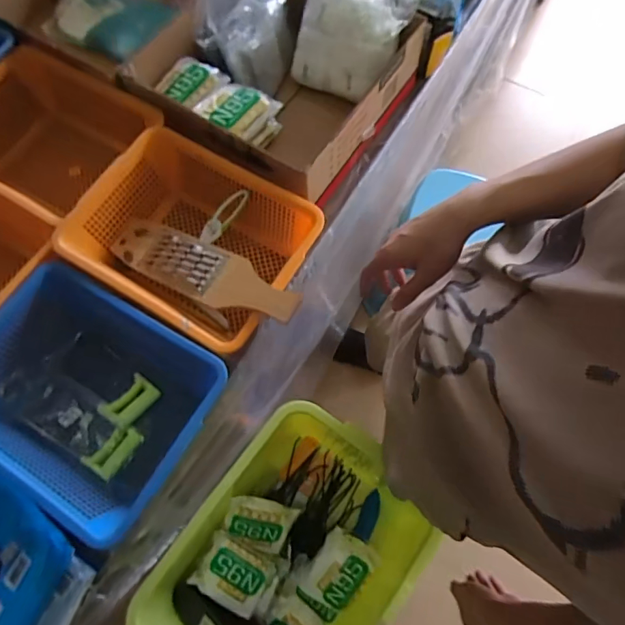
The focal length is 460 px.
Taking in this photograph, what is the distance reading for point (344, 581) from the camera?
93.1cm

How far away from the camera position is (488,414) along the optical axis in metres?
0.330

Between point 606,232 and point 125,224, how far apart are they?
76.2 centimetres

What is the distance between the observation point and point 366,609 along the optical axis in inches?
37.46

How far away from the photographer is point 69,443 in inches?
28.60

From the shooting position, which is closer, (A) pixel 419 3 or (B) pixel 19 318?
(B) pixel 19 318

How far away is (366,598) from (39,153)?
3.715 feet

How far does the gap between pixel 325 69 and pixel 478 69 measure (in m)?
0.901

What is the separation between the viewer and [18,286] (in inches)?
29.61

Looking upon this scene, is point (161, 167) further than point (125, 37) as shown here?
No

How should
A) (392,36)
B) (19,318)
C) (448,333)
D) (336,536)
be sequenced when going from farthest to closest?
(336,536)
(392,36)
(19,318)
(448,333)

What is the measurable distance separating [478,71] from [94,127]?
131.2 centimetres

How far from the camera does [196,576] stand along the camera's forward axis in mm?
920

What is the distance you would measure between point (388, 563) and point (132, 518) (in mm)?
595

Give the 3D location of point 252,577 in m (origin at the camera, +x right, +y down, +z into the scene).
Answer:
(-0.117, 0.521, 0.895)

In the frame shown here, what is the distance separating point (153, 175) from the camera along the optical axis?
841 millimetres

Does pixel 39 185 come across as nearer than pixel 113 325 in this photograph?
No

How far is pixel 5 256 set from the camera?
2.905 feet

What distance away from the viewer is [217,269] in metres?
0.731

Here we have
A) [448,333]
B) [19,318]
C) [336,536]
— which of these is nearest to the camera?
[448,333]

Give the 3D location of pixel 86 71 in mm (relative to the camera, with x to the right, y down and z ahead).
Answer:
(-430, -458, 867)

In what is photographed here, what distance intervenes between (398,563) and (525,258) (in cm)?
80.0

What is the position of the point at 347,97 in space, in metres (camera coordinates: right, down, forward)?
(0.074, -0.455, 0.962)
